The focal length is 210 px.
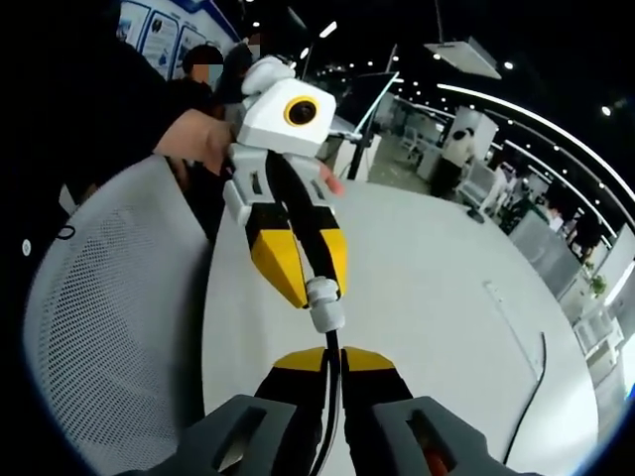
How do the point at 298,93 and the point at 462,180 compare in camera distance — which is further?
the point at 462,180

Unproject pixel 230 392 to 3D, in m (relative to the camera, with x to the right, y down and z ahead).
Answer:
(-0.098, 0.150, 0.163)

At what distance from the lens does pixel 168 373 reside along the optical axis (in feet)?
0.497

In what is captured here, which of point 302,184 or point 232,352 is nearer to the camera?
point 302,184

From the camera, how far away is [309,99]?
0.139 metres

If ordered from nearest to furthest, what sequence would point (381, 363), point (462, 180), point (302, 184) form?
1. point (381, 363)
2. point (302, 184)
3. point (462, 180)

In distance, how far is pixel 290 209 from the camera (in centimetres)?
16.7

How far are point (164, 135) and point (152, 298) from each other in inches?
7.76

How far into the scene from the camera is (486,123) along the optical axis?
320.6 cm

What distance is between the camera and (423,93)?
12.492ft

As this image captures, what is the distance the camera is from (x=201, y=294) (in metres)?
0.272

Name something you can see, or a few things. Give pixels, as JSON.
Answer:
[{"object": "black cable", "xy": [332, 342]}]

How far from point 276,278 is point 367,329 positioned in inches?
7.53

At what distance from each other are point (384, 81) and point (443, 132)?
189.59 inches

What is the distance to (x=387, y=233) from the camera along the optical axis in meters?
0.461

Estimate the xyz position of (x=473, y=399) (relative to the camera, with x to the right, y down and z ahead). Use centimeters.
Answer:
(22.1, 22.7, 19.2)

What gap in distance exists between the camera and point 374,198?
59.1 cm

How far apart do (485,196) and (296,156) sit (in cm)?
284.1
